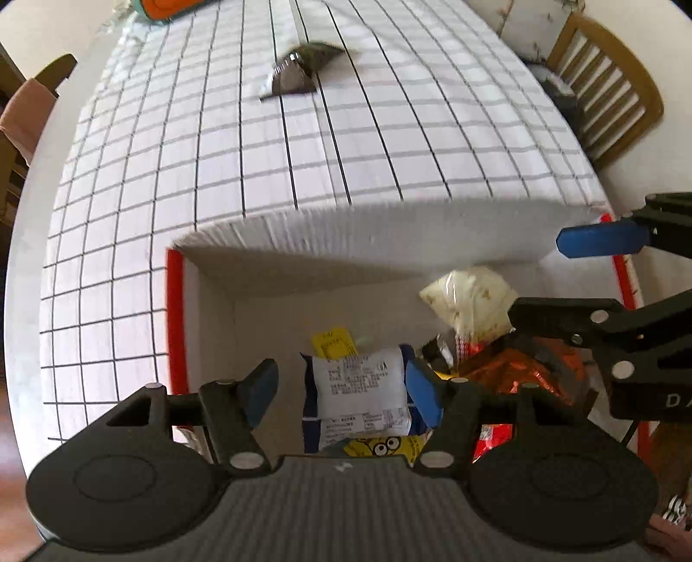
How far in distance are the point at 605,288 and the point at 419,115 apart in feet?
0.91

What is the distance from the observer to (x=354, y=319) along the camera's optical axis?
0.25 m

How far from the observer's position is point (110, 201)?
0.28 m

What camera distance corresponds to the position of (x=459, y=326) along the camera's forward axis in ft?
0.67

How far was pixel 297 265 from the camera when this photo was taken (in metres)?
0.20

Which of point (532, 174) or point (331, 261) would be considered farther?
point (532, 174)

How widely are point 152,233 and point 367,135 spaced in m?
0.23

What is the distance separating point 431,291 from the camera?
235mm

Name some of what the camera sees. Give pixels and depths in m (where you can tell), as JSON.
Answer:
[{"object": "white packet", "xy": [361, 396]}, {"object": "white box", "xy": [207, 328], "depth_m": 0.172}]

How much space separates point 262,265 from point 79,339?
0.22m

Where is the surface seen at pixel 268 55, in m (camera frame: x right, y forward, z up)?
(-0.098, 0.339, 0.308)

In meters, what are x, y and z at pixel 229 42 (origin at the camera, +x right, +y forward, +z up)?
(-0.166, 0.351, 0.359)

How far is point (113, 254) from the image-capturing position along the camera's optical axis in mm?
259

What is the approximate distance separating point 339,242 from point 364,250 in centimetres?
2.1

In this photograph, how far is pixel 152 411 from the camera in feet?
0.24

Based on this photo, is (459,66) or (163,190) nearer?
(163,190)

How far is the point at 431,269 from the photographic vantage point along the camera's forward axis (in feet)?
0.80

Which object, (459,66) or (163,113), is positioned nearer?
(163,113)
